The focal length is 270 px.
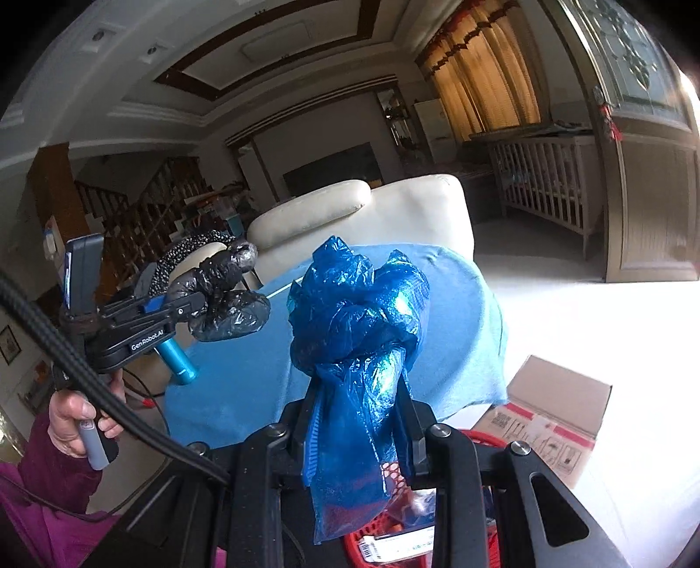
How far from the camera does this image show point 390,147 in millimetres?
4182

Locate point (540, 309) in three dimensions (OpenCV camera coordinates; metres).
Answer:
(0.994, 0.009, 1.189)

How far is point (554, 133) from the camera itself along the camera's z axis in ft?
3.645

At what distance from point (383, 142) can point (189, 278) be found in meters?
4.917

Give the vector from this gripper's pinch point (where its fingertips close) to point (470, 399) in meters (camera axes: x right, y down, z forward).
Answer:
(0.169, 0.097, 0.224)

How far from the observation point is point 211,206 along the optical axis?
118.88 inches

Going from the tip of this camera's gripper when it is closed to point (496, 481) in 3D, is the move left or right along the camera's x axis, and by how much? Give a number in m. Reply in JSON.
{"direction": "right", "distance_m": 0.042}

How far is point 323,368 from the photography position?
104mm

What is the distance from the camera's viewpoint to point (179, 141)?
3.159 metres

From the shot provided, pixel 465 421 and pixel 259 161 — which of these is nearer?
pixel 465 421

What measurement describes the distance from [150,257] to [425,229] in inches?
126.58

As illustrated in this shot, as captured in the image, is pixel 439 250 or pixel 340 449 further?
pixel 439 250

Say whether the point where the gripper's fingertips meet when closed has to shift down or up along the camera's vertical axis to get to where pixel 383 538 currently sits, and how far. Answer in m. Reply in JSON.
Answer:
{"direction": "down", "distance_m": 0.254}

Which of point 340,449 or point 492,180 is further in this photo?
point 492,180

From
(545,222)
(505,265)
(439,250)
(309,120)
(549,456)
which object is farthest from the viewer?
(309,120)

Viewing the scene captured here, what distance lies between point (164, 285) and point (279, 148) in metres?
4.205

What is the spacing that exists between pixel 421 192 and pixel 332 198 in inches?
13.30

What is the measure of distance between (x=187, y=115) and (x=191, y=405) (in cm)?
446.0

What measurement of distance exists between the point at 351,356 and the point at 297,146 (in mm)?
5096

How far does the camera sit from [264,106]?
3.603 metres

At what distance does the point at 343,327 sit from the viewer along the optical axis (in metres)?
0.106

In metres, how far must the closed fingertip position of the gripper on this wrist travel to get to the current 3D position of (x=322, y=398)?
0.034

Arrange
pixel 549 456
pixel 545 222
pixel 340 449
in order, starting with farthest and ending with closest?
pixel 545 222 > pixel 549 456 > pixel 340 449

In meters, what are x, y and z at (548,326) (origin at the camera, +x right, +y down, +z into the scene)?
(0.959, 0.088, 1.074)

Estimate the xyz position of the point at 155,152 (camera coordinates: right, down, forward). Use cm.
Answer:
(-332.2, -259.9, 299.0)

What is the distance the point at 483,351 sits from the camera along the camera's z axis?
383 mm

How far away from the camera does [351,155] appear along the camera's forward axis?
420.5cm
